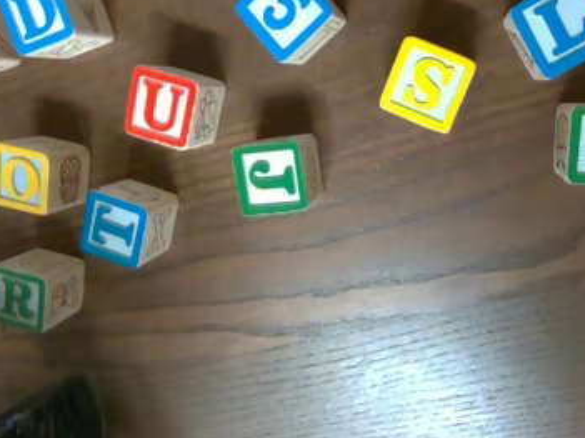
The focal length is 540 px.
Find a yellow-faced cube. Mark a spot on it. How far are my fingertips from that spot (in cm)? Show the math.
Where the fingertips would meet: at (356, 402), depth ≈ 9.5 cm
Yellow-faced cube: at (432, 74), depth ≈ 20.9 cm
Ahead = object depth - fingertip depth = 20.9 - 9.5 = 11.4 cm
Right of the fingertips ≈ 2.9 cm
Down from the fingertips ≈ -8.5 cm
Total distance = √(ahead² + right² + down²) = √(11.4² + 2.9² + (-8.5)²) = 14.5 cm
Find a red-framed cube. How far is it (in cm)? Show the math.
Position in the image: (175, 97)
Opposite edges: (129, 98), (219, 118)
Apparent span = √((219 - 129)² + (118 - 98)²) = 92 px
Actual span ≈ 3.9 cm
Depth = focal length × actual span / apparent span = 540 × 3.9 / 92 = 22.9 cm
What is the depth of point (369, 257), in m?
0.26
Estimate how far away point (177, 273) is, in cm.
28.0
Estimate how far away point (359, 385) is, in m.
0.28
